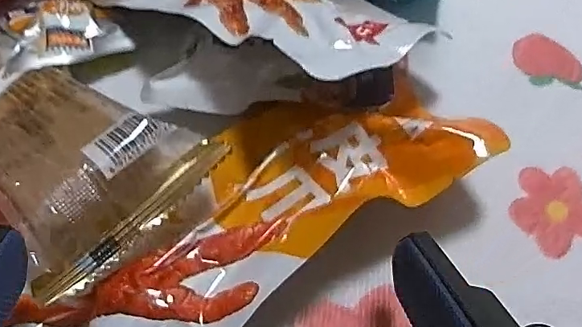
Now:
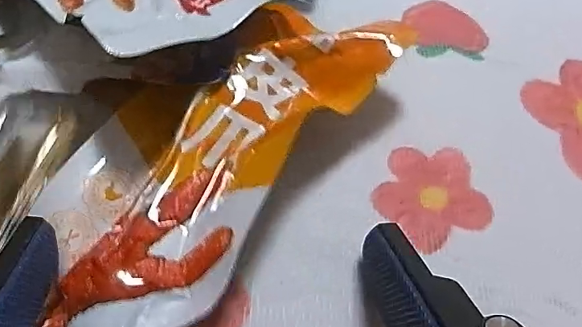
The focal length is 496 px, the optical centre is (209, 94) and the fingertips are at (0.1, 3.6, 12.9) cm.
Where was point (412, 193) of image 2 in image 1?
[540, 207]
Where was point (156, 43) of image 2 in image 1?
[346, 69]
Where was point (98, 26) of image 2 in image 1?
[287, 49]
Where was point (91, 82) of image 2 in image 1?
[255, 103]
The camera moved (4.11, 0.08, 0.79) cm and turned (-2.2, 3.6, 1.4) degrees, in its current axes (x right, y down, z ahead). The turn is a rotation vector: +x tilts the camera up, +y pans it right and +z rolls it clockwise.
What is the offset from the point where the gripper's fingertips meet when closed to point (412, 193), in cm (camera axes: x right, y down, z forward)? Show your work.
In image 1: (540, 207)
Lens distortion: too large to triangulate
Estimated depth: about 13.0 cm
Right of the camera: about 5.7 cm
Down from the camera: about 2.8 cm
From the fingertips = (right, down, depth) - fingertips = (5.7, 2.8, 13.0) - (0.1, 3.6, 12.9) = (5.6, -0.8, 0.1) cm
Between the fingers? no
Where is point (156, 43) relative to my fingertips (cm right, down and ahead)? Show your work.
In image 1: (346, 69)
Lens distortion: small
With the camera's turn undone = (346, 69) rotated by (2.2, -3.6, -1.4) degrees = (312, 47)
Parallax in x = 312 - 156 = 156 px
Pixels from centre = 312 - 209 = 103 px
Depth = (focal length * move right - pixels from centre * move ahead) / parallax = (496 * 4.11 - 103 * 0.79) / 156 = (2038.56 - 81.37) / 156 = 1957.19 / 156 = 12.5 cm
Right of the camera = (x - centre x) * depth / focal length = (156 - 209) * 12.5 / 496 = -1.3 cm
Down from the camera = (y - centre y) * depth / focal length = (43 - 94) * 12.5 / 496 = -1.3 cm
From the fingertips = (right, down, depth) - fingertips = (-1.3, -1.3, 12.5) - (0.1, 3.6, 12.9) = (-1.4, -4.9, -0.4) cm
Between the fingers? no
